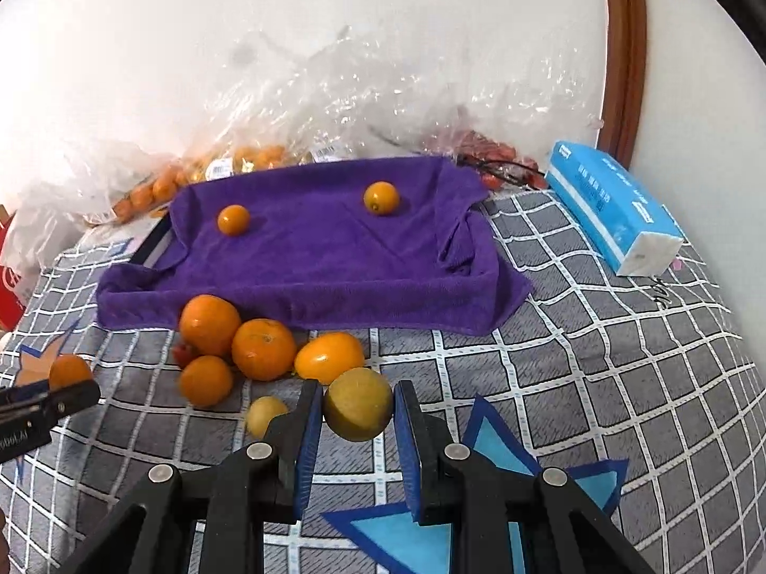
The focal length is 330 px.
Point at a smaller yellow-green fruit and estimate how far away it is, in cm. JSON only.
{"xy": [359, 411], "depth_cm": 10.2}
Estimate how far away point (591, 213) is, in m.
0.245
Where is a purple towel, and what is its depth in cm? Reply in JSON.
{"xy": [310, 259], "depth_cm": 28.0}
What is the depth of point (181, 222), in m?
0.328
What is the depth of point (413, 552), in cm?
12.2
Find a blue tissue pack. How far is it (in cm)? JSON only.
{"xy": [612, 214], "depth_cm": 21.4}
